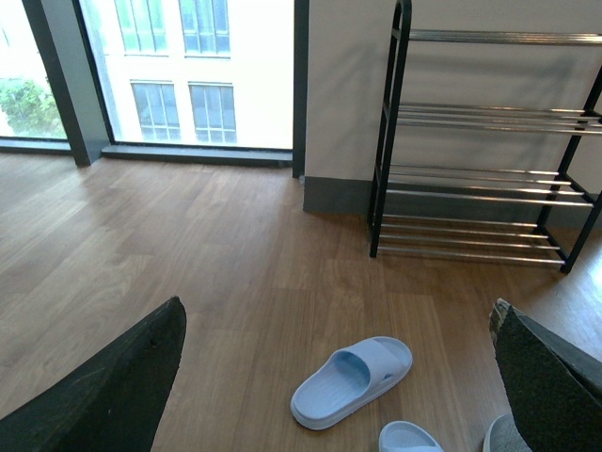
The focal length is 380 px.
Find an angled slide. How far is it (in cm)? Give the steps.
Pixel: (353, 381)
Edge pixels: (333, 354), (365, 404)
Apparent size = √((365 - 333)² + (404 - 354)²) = 59 px
Physical size ≈ 9.7 cm
Distance from the camera = focal length · physical size / apparent size = 380 · 9.7 / 59 = 62.5 cm
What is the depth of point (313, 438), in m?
0.591
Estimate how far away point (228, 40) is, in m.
1.415
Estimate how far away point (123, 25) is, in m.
1.429
